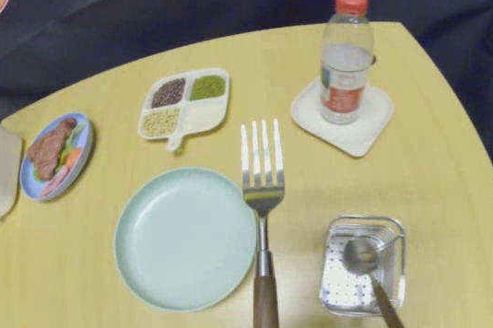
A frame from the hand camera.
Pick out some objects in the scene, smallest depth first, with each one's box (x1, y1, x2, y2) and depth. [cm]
1. light blue plate: [114, 168, 256, 311]; 37.3 cm
2. white divided dish: [291, 77, 393, 158]; 40.3 cm
3. white divided dish: [137, 68, 230, 152]; 44.8 cm
4. blue oval plate: [19, 112, 93, 201]; 45.1 cm

